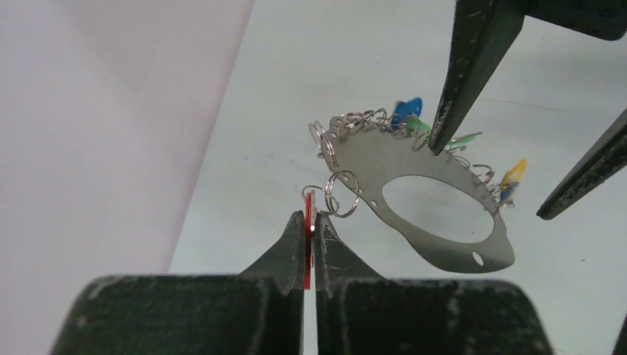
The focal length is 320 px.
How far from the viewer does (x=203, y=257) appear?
0.657 m

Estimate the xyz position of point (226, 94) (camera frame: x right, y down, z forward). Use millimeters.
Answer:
(-197, -184, 701)

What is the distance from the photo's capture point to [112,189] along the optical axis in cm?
59.0

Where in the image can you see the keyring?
(384, 166)

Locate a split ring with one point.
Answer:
(341, 194)

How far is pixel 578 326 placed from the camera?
0.317 metres

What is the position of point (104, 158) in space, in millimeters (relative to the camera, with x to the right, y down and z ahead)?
(-378, -34, 565)

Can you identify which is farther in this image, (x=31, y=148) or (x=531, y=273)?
(x=31, y=148)

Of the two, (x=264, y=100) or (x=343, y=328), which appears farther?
(x=264, y=100)

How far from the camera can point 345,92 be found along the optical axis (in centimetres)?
52.2

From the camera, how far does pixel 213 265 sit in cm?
63.7

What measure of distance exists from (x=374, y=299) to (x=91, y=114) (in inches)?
25.25

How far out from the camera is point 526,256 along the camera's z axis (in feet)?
1.148

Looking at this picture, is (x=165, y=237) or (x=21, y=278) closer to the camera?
(x=21, y=278)

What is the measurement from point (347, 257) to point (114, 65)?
60.8cm

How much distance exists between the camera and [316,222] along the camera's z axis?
0.408 ft

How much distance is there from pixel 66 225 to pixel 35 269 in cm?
8.4

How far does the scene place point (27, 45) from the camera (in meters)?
0.451

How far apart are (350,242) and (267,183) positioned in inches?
7.89

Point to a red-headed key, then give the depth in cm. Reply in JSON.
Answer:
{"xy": [308, 248], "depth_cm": 10.1}
